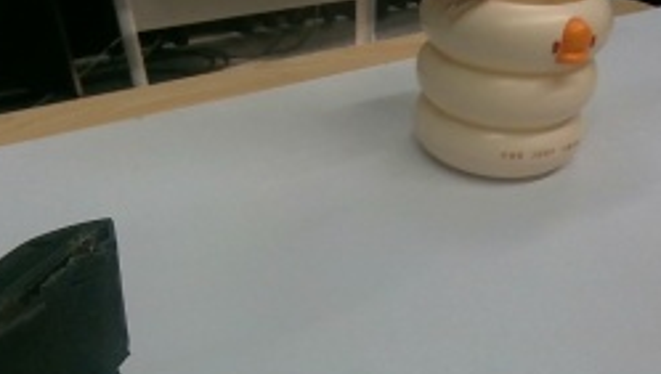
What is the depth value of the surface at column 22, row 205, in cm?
32.3 cm
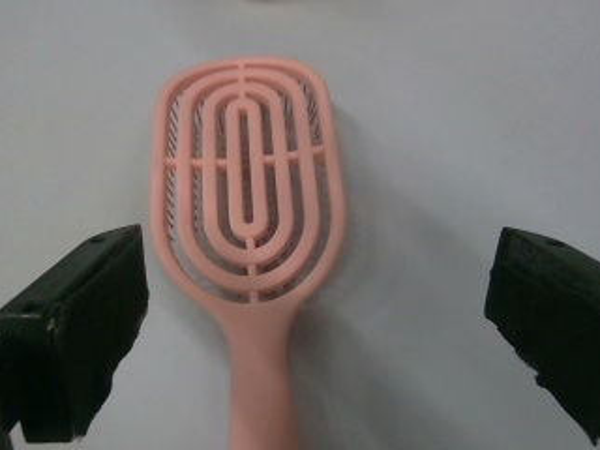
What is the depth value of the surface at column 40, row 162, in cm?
19.4 cm
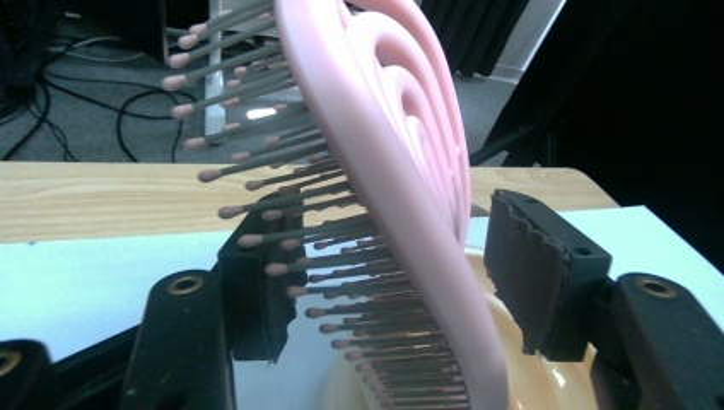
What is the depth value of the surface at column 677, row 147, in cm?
100.4 cm
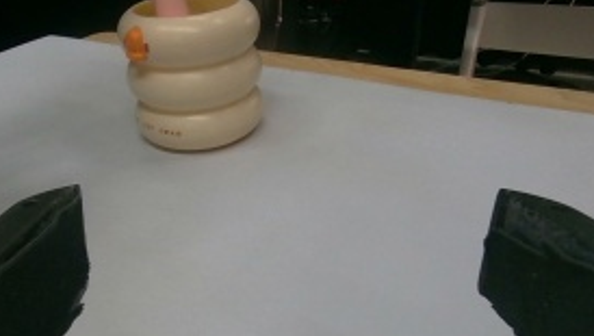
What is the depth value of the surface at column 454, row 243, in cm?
26.1 cm
